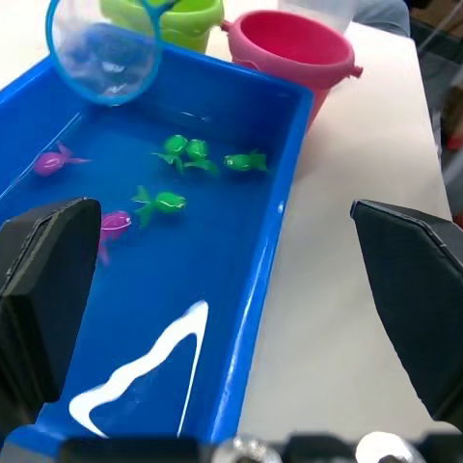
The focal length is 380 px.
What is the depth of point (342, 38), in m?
0.321
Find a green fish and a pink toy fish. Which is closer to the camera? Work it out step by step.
Green fish: at (250, 161), depth ≈ 28.7 cm
Pink toy fish: at (51, 161), depth ≈ 25.0 cm
Compare the depths: 25.0 < 28.7
Closer to the camera: pink toy fish
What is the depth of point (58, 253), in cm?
6.7
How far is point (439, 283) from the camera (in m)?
0.065
